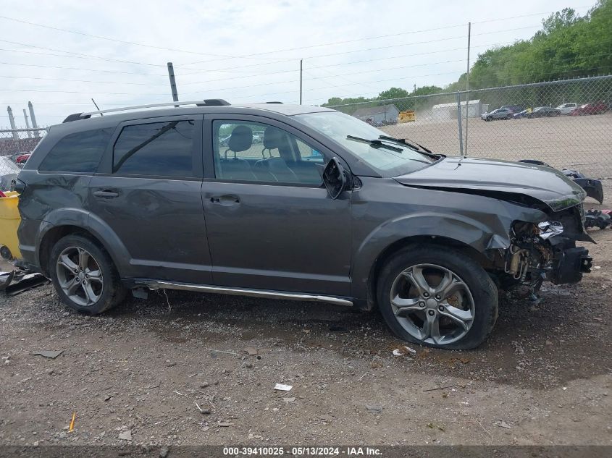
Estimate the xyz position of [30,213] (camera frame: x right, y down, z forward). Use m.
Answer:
(-2.61, -0.14, 4.78)

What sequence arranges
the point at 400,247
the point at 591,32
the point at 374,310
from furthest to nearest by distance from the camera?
the point at 591,32, the point at 374,310, the point at 400,247

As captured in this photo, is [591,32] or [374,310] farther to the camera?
[591,32]

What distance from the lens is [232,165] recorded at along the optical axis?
4.04 metres

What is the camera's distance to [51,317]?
489cm

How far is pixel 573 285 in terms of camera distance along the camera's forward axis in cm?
464

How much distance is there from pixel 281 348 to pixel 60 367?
5.62 feet

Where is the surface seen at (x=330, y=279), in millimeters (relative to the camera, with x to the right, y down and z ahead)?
(185, 380, 3781)

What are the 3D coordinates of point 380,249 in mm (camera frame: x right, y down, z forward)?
(530, 144, 3582)

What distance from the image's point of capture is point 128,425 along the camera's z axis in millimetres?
3053

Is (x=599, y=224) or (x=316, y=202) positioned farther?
(x=599, y=224)

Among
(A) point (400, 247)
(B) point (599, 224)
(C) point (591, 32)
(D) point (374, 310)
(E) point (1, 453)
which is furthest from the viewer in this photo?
(C) point (591, 32)

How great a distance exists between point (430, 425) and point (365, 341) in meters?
1.09

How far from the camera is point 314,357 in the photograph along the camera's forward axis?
3.72 m

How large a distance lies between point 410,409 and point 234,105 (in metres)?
2.70

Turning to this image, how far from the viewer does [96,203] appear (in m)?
4.45

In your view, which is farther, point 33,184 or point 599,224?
point 599,224

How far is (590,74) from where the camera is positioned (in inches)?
1780

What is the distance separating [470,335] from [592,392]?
0.79m

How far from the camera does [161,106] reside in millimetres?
4574

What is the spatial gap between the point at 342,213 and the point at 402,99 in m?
7.63

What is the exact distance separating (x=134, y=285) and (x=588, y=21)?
211 ft

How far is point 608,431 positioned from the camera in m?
2.66
